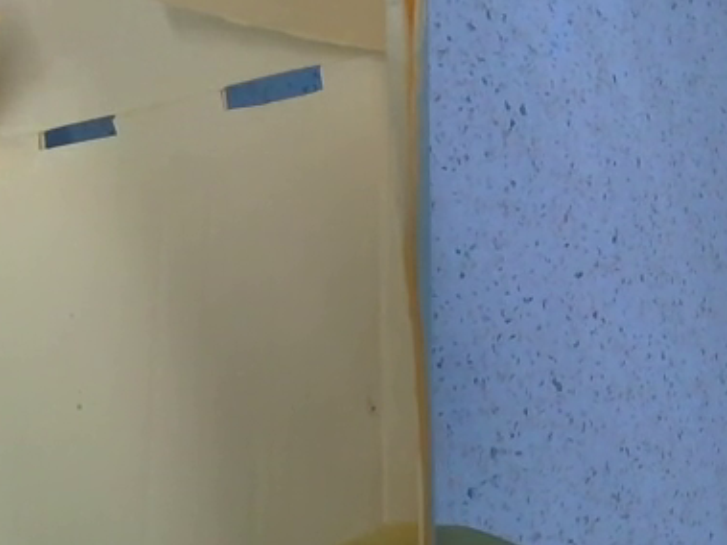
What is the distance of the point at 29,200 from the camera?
6.07 inches

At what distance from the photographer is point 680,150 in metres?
0.36

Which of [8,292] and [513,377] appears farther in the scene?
[513,377]

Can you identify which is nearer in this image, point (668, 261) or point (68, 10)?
point (68, 10)

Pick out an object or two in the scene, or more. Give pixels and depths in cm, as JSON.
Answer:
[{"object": "paper box", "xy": [148, 392], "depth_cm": 14.1}]

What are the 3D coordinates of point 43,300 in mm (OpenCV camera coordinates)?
(-62, 5, 151)

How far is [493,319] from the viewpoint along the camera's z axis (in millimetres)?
273

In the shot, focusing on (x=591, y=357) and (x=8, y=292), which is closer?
(x=8, y=292)

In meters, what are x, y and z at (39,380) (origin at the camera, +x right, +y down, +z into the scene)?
(-0.062, 0.021, 0.149)

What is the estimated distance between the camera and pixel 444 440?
25.5cm

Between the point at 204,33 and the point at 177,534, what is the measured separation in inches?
3.59

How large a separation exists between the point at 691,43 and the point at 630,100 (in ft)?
0.24

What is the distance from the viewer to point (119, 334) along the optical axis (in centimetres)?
14.5

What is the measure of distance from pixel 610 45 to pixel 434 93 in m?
0.12

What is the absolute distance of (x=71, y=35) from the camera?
15.4 centimetres

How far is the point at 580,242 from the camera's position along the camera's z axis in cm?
30.8

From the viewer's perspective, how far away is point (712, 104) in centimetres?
38.8

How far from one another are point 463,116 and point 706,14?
20.9 centimetres
